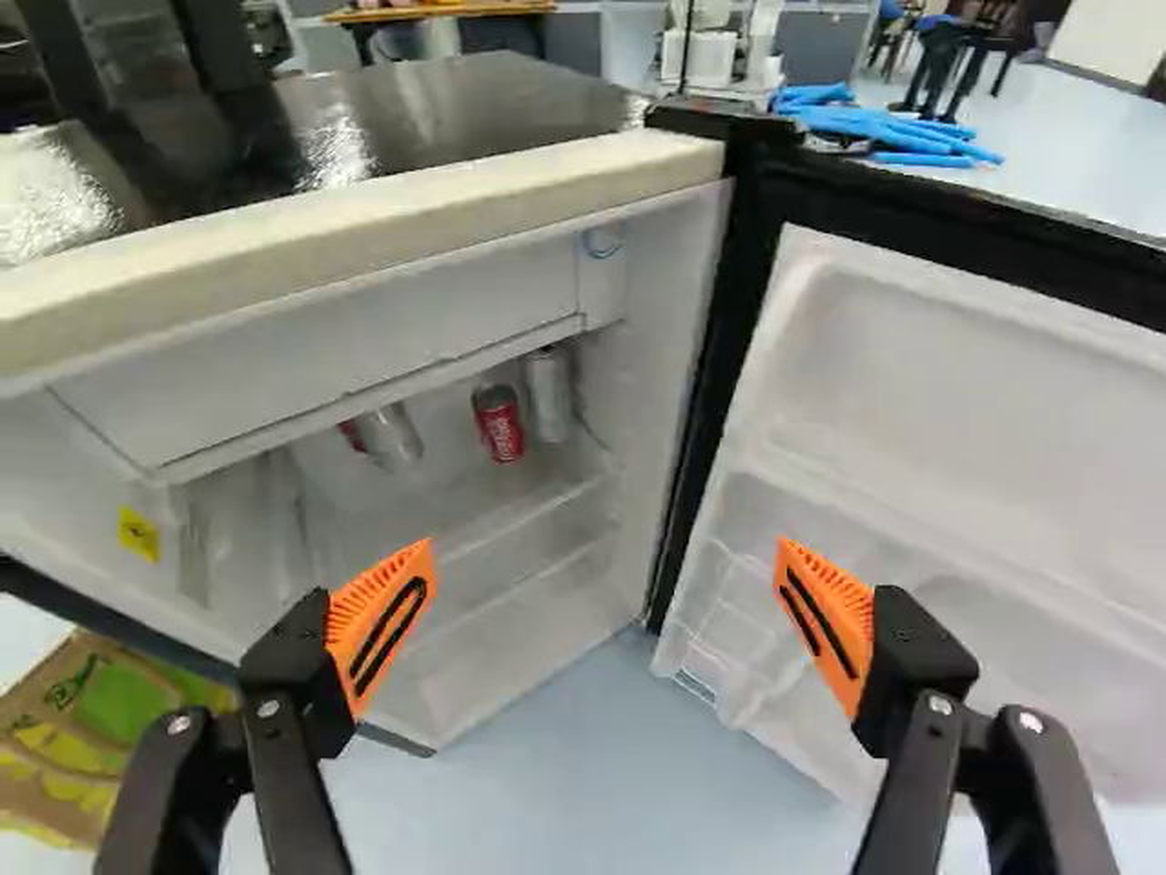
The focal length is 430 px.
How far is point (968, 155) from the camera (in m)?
2.545
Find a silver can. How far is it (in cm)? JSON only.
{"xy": [549, 394], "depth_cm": 55.7}
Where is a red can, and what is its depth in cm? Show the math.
Position in the image: (496, 420)
Edges: (490, 387), (513, 460)
Span in the image = √((513 - 490)² + (460 - 387)²) = 77 px
Real span ≈ 10.5 cm
Depth = focal length × real span / span in the image = 430 × 10.5 / 77 = 58.6 cm
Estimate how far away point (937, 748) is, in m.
0.094
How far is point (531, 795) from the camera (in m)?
0.683
